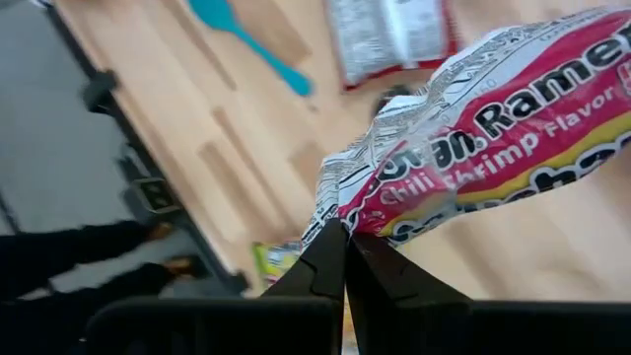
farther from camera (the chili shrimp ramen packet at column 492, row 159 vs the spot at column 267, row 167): spot at column 267, row 167
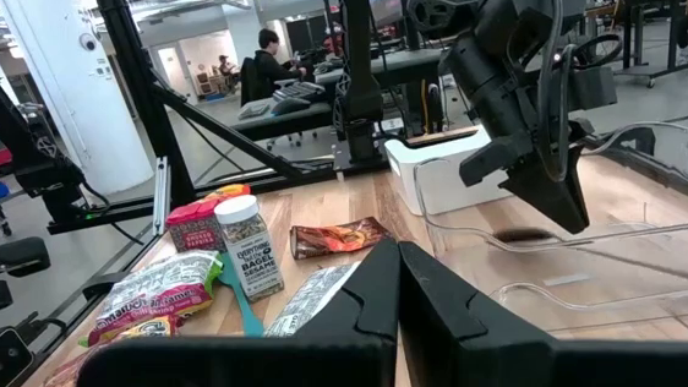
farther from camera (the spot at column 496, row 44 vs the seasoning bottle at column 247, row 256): seasoning bottle at column 247, row 256
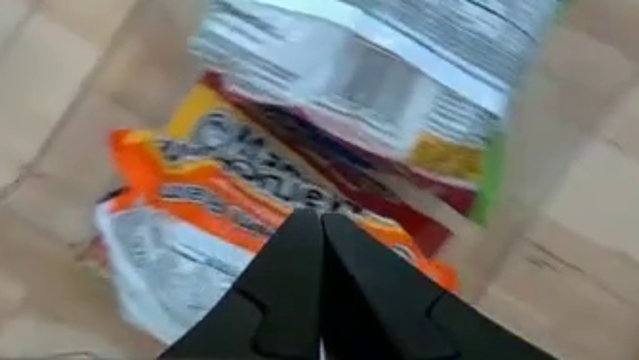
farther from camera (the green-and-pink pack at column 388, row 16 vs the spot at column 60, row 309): spot at column 60, row 309
